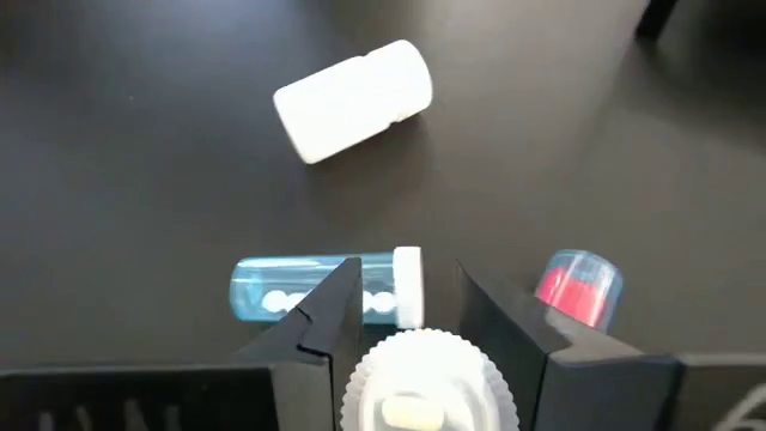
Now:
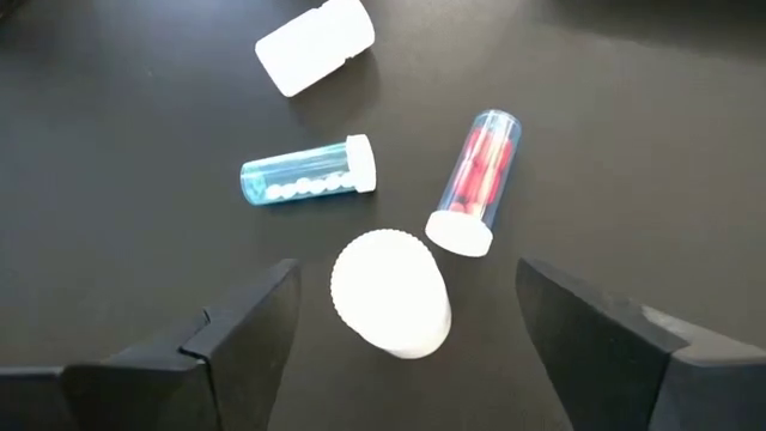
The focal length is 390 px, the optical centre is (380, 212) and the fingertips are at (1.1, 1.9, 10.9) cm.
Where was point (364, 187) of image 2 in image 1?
[406, 322]
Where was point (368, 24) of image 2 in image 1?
[424, 85]
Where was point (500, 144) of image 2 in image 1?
[600, 298]
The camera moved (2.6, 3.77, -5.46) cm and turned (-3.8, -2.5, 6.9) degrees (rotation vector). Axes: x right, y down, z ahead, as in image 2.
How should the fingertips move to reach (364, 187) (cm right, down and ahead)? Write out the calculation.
In image 1: (406, 322)
Lens distortion: small
Without the rotation = (406, 322) rotated by (3.8, 2.5, -6.9) degrees = (434, 290)
Disparity in y = 290 - 187 = 103 px
Pixels from centre = 290 - 212 = 78 px
Depth = (focal length * move down - pixels from centre * move ahead) / disparity = (390 * 3.77 - 78 * (-5.46)) / 103 = (1470.3 - (-425.88)) / 103 = 1896.18 / 103 = 18.4 cm
Right of the camera = (x - centre x) * depth / focal length = (364 - 380) * 18.4 / 390 = -0.8 cm
Down from the camera = (y - centre y) * depth / focal length = (187 - 212) * 18.4 / 390 = -1.2 cm
From the fingertips = (right, down, depth) - fingertips = (-0.8, -1.2, 18.4) - (1.1, 1.9, 10.9) = (-1.9, -3.1, 7.5) cm
If I closed now, would that point be between the fingertips? no
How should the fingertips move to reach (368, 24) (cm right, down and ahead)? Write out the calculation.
In image 1: (424, 85)
Lens distortion: small
Without the rotation = (424, 85) rotated by (3.8, 2.5, -6.9) degrees = (425, 49)
Disparity in x = 425 - 368 = 57 px
Pixels from centre = 425 - 380 = 45 px
Depth = (focal length * move right - pixels from centre * move ahead) / disparity = (390 * 2.6 - 45 * (-5.46)) / 57 = (1014 - (-245.7)) / 57 = 1259.7 / 57 = 22.1 cm
Right of the camera = (x - centre x) * depth / focal length = (368 - 380) * 22.1 / 390 = -0.7 cm
Down from the camera = (y - centre y) * depth / focal length = (24 - 212) * 22.1 / 390 = -10.7 cm
From the fingertips = (right, down, depth) - fingertips = (-0.7, -10.7, 22.1) - (1.1, 1.9, 10.9) = (-1.8, -12.6, 11.2) cm
If I closed now, would that point be between the fingertips? no
